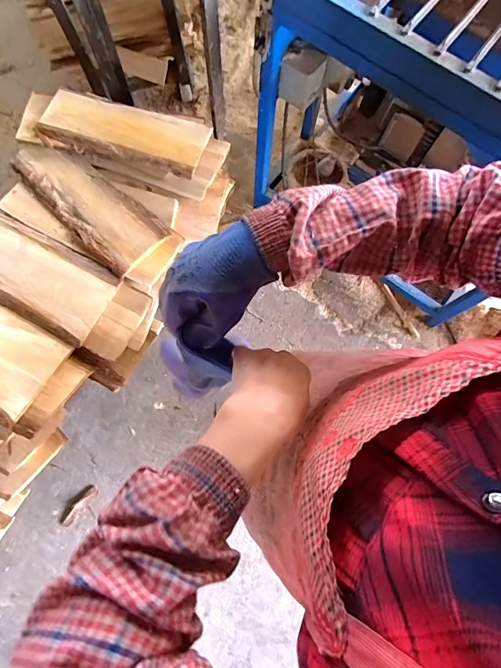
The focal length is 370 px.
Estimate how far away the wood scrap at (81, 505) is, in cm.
125.8
